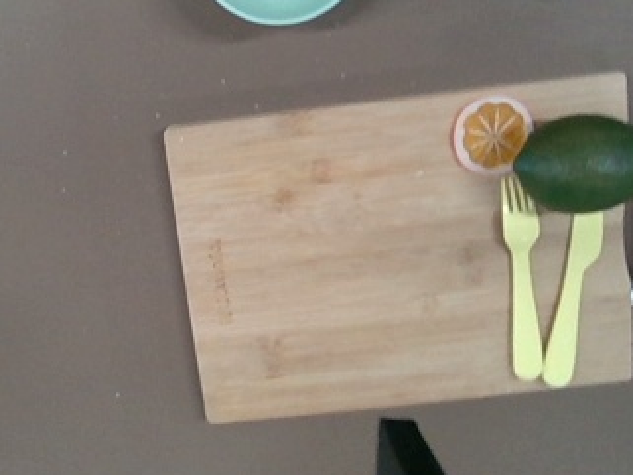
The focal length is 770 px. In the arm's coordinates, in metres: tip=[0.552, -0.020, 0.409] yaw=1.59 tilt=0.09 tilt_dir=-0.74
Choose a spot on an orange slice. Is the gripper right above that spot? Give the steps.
Orange slice: at (492, 131)
Where the gripper would land: (223, 142)
Error right in the picture ≈ 0.190 m
Error up in the picture ≈ 0.009 m
Picture right, in the arm's axes = (cos(yaw), sin(yaw)) = (cos(1.59), sin(1.59)) = (-0.019, 1.000)
Picture up, in the arm's axes = (-sin(yaw), cos(yaw)) = (-1.000, -0.019)
Move = error right * picture right + error up * picture up = 0.190 * (-0.019, 1.000) + 0.009 * (-1.000, -0.019) = (-0.013, 0.190) m
Target = tip + move = (0.552, -0.020) + (-0.013, 0.190) = (0.539, 0.170) m
Distance to move = sqrt((-0.013)^2 + 0.190^2) = 0.190 m
Lined up (within 0.02 m)? 0.190 >= 0.02, so no
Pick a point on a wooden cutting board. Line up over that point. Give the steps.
Wooden cutting board: at (344, 249)
Where the gripper would land: (223, 142)
Error right in the picture ≈ 0.089 m
Error up in the picture ≈ -0.081 m
Picture right, in the arm's axes = (cos(yaw), sin(yaw)) = (cos(1.59), sin(1.59)) = (-0.019, 1.000)
Picture up, in the arm's axes = (-sin(yaw), cos(yaw)) = (-1.000, -0.019)
Move = error right * picture right + error up * picture up = 0.089 * (-0.019, 1.000) + (-0.081) * (-1.000, -0.019) = (0.079, 0.091) m
Target = tip + move = (0.552, -0.020) + (0.079, 0.091) = (0.631, 0.071) m
Distance to move = sqrt(0.079^2 + 0.091^2) = 0.121 m
Lined up already (within 0.02 m)? 0.121 >= 0.02, so no
